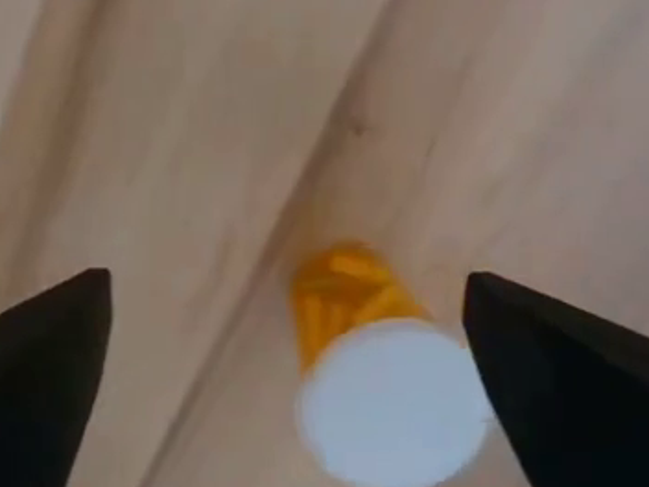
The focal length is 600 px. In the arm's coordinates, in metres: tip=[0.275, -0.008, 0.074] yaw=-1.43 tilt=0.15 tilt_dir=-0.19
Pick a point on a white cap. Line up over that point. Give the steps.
White cap: at (391, 406)
Where the gripper would land: (263, 210)
Error right in the picture ≈ 0.025 m
Error up in the picture ≈ -0.033 m
Picture right, in the arm's axes = (cos(yaw), sin(yaw)) = (cos(-1.43), sin(-1.43)) = (0.140, -0.990)
Picture up, in the arm's axes = (-sin(yaw), cos(yaw)) = (0.990, 0.140)
Move = error right × picture right + error up × picture up = 0.025 × (0.140, -0.990) + (-0.033) × (0.990, 0.140) = (-0.029, -0.029) m
New position = tip + move = (0.275, -0.008) + (-0.029, -0.029) = (0.246, -0.037) m
Length of the move = √((-0.029)² + (-0.029)²) = 0.041 m
Lined up before moving (within 0.02 m)? 0.041 ≥ 0.02, so no
